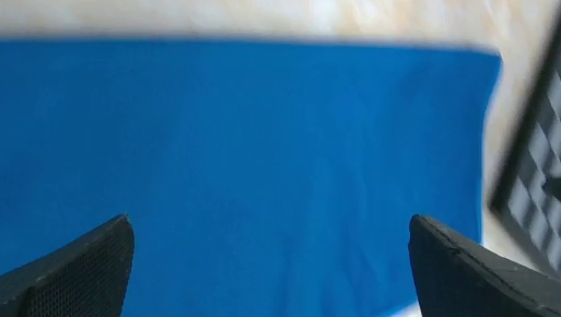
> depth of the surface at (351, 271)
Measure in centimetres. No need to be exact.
39 cm
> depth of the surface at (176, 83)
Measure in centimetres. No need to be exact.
27 cm
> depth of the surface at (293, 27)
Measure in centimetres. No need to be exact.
32 cm
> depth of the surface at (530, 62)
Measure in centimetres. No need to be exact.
56 cm
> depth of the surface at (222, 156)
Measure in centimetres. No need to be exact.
29 cm
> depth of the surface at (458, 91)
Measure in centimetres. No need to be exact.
46 cm
